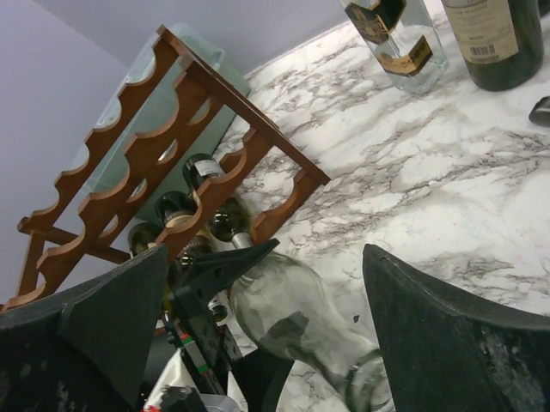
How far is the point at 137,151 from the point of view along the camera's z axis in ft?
1.255

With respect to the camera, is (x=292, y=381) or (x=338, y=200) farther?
(x=338, y=200)

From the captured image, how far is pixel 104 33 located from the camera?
862 millimetres

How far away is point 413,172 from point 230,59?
0.616 metres

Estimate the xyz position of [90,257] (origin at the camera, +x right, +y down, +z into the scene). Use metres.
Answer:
(-0.454, 0.120, 0.811)

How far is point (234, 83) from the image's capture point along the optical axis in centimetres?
77.0

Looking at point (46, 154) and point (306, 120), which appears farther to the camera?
point (46, 154)

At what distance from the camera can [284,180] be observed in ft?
1.931

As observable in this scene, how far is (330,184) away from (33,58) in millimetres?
771

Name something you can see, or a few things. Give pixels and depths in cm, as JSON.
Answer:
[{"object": "bottle", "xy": [292, 318], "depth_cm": 27.2}, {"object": "rack", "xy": [172, 129], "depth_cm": 38.5}]

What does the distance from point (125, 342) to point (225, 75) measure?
2.382 feet

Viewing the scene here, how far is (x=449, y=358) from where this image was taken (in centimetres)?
7.4

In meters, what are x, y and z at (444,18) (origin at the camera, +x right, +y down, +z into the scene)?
(0.254, -0.290, 0.506)

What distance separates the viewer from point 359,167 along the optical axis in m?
0.491

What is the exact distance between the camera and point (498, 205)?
34.7 cm

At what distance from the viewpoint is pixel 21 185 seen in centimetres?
73.4

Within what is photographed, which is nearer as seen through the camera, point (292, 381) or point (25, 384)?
point (25, 384)

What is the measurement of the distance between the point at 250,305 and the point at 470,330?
233 mm
